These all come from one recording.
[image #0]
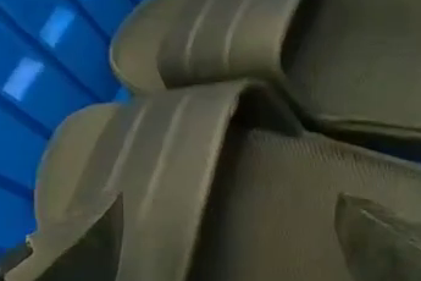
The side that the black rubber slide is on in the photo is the right.
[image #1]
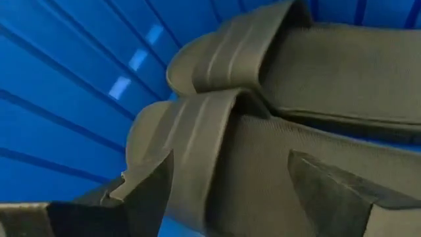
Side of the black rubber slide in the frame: right.
